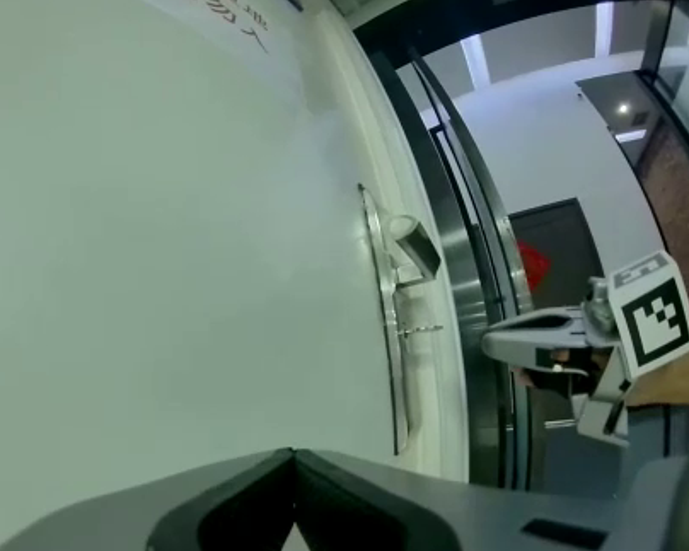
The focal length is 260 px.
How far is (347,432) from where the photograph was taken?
176 millimetres

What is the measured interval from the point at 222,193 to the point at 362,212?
213 millimetres

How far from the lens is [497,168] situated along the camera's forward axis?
3268mm

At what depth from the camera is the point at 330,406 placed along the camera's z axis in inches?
6.54

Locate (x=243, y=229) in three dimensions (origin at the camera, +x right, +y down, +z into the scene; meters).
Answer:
(-0.058, -0.028, 0.142)

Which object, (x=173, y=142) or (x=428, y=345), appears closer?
(x=173, y=142)

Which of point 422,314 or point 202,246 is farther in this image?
point 422,314

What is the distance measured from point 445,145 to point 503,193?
2.18m

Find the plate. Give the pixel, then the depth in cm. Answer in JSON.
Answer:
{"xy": [399, 318], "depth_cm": 30.5}

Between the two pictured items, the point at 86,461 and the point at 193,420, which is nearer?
the point at 86,461

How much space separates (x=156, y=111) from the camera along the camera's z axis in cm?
10.7

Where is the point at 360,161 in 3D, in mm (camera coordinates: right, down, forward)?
(28, -175, 391)

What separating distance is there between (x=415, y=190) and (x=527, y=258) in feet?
10.38

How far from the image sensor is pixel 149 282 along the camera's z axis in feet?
0.27

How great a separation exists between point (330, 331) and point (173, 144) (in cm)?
15.9

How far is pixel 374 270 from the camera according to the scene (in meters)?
0.31

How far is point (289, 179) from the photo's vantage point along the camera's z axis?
0.20 metres

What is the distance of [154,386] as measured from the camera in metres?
0.07
